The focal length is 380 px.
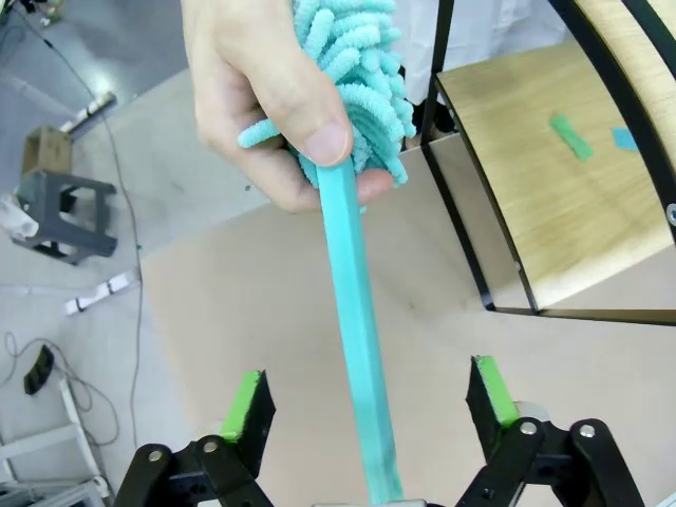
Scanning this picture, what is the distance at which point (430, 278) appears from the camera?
0.42 metres

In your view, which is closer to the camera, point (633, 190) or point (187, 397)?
point (633, 190)

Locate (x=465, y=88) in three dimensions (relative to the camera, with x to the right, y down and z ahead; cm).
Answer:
(9.7, -13.7, 27.5)

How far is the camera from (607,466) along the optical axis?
68 mm

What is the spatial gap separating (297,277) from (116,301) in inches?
54.83

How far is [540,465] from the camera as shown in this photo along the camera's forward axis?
0.08 m

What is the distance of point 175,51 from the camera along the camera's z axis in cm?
162.1

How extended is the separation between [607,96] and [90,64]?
249.7 cm

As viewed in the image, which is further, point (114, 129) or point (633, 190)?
point (114, 129)

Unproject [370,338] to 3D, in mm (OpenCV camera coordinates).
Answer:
(10, 28, 137)

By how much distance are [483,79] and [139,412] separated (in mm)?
1682

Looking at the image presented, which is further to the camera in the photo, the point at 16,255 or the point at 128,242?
the point at 16,255

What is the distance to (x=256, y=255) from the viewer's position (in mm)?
454

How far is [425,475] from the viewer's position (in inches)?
15.63

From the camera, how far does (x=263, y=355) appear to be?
0.44 metres

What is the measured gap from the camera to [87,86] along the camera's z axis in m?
1.69

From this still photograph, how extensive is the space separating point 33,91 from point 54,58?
0.81m
